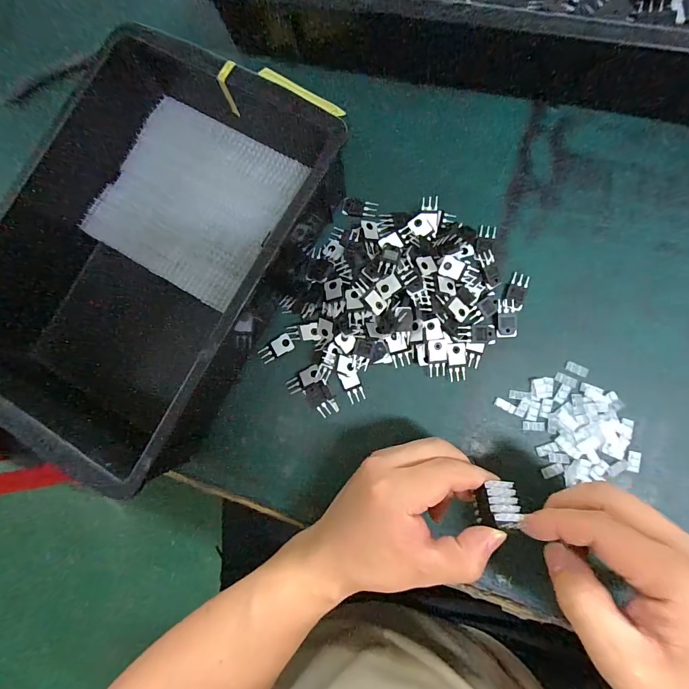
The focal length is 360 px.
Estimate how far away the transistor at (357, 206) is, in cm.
31.7
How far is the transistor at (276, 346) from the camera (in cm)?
30.8
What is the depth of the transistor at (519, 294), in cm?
29.5
